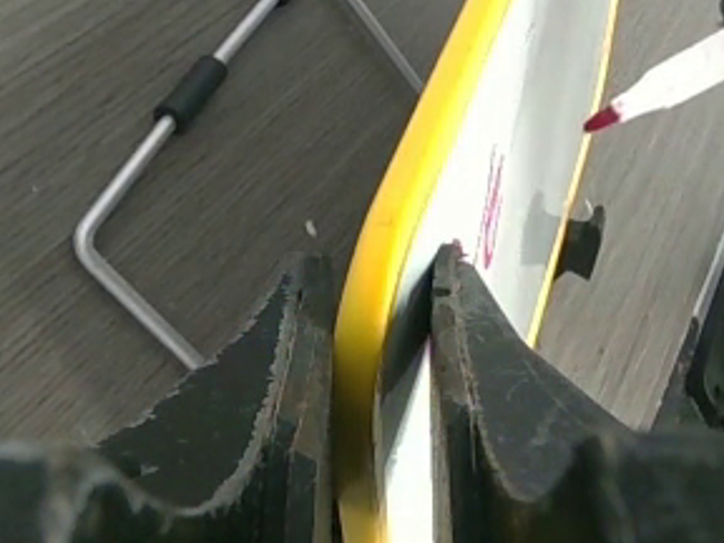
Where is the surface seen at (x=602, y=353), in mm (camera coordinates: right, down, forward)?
(107, 36, 440)

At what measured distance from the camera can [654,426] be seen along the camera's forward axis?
464 millimetres

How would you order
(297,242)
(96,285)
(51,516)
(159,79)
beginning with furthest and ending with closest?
(297,242), (159,79), (96,285), (51,516)

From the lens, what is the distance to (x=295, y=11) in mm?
332

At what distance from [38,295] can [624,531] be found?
0.744 ft

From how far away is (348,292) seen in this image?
118 millimetres

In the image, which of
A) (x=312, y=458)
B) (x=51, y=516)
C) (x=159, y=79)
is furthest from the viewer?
(x=159, y=79)

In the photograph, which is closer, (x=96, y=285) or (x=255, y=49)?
(x=96, y=285)

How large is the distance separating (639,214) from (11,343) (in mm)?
344

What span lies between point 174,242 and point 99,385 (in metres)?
0.046

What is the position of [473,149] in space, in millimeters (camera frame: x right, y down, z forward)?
(17, -18, 147)

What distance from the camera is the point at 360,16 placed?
356 mm

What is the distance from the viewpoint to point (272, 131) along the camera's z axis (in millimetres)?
313

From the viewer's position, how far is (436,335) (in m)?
0.111

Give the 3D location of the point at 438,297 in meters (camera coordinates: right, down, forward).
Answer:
(0.010, 0.003, 0.123)

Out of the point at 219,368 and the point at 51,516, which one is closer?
the point at 51,516

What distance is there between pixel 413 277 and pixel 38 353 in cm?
14.5

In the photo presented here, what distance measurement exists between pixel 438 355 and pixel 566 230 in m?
0.292

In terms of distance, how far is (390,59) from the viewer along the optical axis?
36.5cm

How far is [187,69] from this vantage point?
0.292 meters

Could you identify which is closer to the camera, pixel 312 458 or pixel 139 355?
pixel 312 458

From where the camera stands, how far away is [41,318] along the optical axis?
24.5 cm
